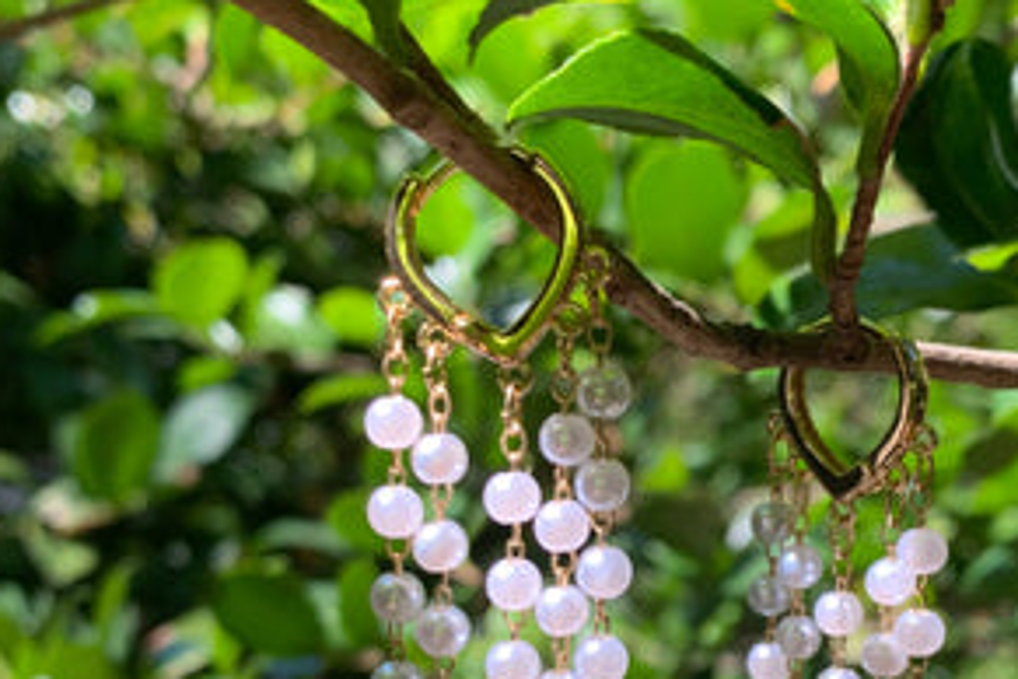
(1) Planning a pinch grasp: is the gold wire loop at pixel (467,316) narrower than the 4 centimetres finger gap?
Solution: Yes.
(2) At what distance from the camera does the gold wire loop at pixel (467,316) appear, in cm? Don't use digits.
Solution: Twenty-three centimetres.
